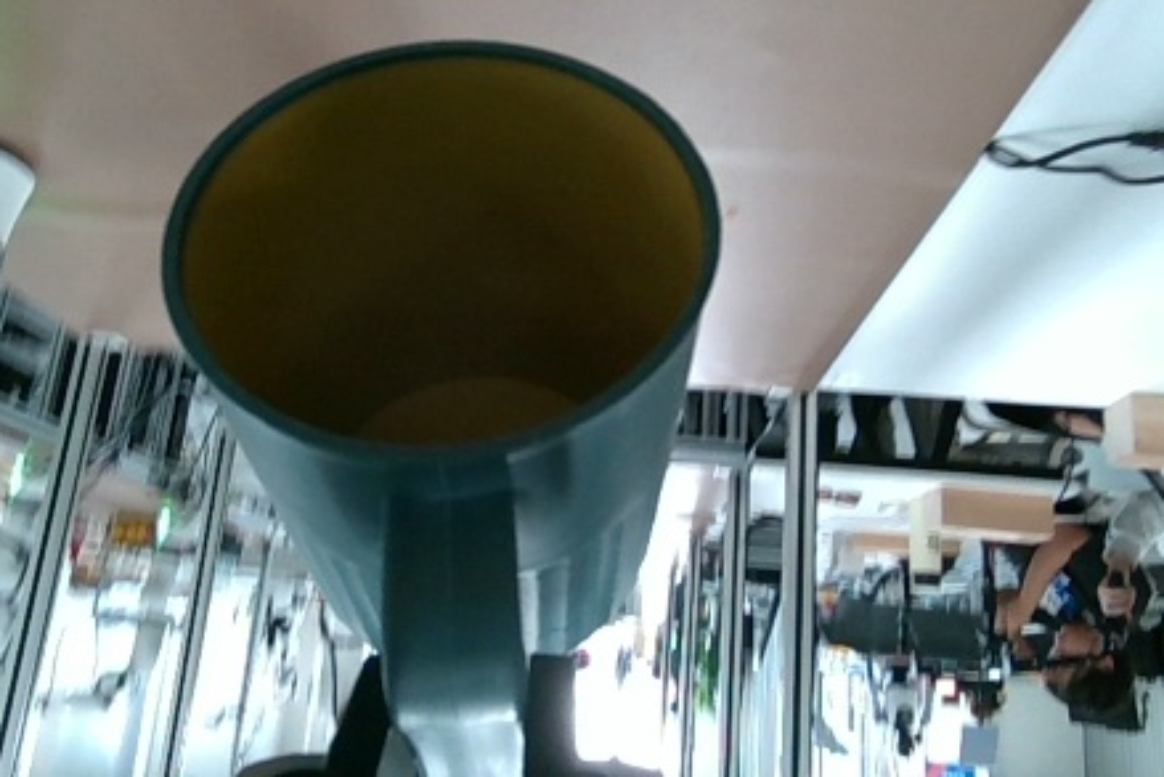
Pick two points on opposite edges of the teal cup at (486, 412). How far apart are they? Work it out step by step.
Physical span ≈ 6.8 cm
Edges: (284, 523), (704, 295)
Span in pixels = √((704 − 284)² + (523 − 295)²) = 478 px
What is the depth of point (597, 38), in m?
0.776
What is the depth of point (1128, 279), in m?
1.126
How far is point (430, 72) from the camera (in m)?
0.168
